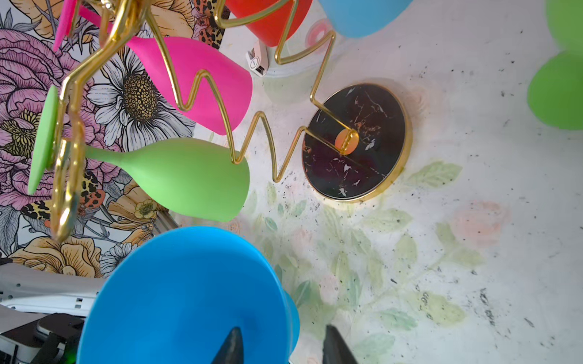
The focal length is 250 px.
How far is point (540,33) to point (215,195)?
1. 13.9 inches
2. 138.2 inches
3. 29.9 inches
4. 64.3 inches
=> 1.
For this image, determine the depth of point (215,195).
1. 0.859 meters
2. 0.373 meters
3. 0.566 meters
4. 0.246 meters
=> 4.
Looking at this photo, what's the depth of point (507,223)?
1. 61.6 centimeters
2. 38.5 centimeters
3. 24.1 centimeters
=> 3.
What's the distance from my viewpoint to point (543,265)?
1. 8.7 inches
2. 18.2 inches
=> 1.
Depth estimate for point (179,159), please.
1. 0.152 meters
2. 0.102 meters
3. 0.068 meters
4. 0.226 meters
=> 4.
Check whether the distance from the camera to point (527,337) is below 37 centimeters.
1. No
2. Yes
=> 2.
